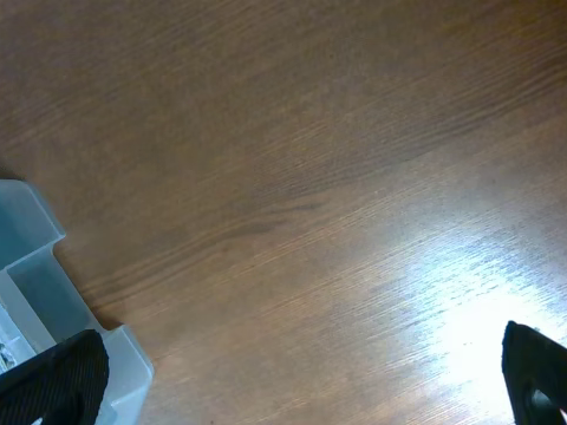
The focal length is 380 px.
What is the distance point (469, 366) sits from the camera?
39.4 centimetres

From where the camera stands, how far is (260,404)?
1.311 ft

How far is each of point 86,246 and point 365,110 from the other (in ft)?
0.97

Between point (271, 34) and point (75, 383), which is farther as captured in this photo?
point (271, 34)

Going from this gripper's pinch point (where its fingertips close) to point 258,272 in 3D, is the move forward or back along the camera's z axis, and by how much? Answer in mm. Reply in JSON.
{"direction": "forward", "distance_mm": 283}

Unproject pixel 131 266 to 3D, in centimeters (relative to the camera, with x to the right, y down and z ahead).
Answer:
(-14.8, 5.3, 37.6)

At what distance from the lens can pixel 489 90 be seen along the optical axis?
35.2cm

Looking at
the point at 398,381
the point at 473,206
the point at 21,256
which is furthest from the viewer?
the point at 398,381

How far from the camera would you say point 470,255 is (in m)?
0.38

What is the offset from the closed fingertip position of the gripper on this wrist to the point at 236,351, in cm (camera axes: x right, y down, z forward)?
(-4.8, 10.7, 29.5)

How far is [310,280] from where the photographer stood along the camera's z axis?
379 millimetres

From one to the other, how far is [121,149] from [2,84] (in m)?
0.12

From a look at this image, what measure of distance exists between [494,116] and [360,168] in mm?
135

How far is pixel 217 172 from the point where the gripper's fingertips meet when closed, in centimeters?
28.4

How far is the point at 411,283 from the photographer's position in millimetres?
380

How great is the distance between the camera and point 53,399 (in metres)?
0.08

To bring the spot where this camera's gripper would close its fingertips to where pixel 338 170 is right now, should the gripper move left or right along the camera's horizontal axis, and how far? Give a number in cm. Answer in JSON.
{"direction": "right", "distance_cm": 5.1}

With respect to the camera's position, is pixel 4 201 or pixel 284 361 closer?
pixel 4 201

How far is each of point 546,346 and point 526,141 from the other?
34.5cm

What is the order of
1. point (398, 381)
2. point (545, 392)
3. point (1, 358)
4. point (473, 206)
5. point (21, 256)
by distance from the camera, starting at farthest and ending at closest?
point (398, 381) → point (473, 206) → point (21, 256) → point (1, 358) → point (545, 392)

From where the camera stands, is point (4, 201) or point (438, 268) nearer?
point (4, 201)

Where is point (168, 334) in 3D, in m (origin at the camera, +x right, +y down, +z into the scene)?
(-0.116, 0.123, 0.387)

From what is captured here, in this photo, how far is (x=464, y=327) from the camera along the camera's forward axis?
38.7cm

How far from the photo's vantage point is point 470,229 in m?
0.37

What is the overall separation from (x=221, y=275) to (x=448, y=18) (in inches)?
12.60

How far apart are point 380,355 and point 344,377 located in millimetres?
44

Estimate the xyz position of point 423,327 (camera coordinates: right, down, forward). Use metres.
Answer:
(0.143, 0.117, 0.387)
